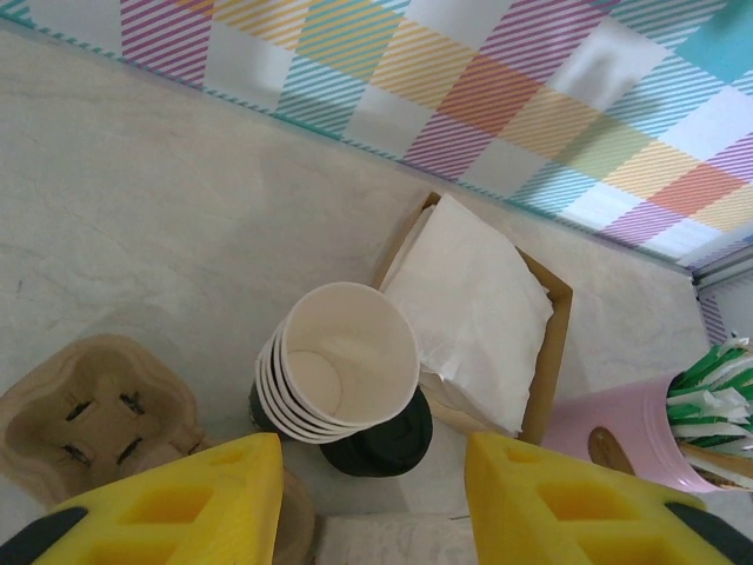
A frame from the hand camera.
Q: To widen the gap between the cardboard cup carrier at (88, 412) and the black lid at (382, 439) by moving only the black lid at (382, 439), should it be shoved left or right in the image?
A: right
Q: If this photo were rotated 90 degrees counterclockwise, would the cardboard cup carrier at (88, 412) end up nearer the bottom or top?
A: bottom
